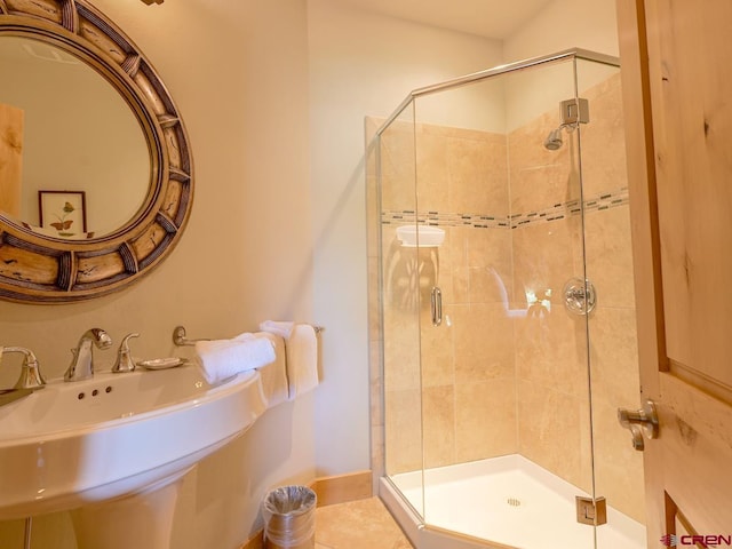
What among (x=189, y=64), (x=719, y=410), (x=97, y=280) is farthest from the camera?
(x=189, y=64)

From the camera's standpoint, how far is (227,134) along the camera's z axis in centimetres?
140

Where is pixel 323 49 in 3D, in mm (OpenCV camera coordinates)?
(-222, -1164, 1815)

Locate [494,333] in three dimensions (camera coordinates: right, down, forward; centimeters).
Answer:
(74, 34, 201)

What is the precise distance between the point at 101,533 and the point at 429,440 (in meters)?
1.46

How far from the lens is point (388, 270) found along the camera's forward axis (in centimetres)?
189

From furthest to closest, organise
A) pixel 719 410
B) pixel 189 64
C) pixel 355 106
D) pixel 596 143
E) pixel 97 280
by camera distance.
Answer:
pixel 355 106
pixel 596 143
pixel 189 64
pixel 97 280
pixel 719 410

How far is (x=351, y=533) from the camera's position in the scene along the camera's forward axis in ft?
5.02

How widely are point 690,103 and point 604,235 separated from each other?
1.28m

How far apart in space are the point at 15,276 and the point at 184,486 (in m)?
0.79

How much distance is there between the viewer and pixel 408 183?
189 centimetres

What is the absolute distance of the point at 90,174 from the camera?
3.43 ft

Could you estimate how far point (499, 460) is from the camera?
6.37ft

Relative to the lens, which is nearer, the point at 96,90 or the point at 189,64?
the point at 96,90

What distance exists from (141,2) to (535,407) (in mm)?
2437

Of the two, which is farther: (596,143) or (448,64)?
(448,64)

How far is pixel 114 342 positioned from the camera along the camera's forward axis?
1.06 metres

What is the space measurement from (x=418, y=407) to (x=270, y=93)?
171 cm

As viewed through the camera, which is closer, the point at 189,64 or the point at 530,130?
the point at 189,64

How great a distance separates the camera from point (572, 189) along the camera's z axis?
1.70 metres

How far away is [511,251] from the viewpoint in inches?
78.9

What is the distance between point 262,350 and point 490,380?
1.46 meters

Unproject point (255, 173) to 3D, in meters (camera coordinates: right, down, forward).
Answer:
(-0.47, -0.43, 1.50)
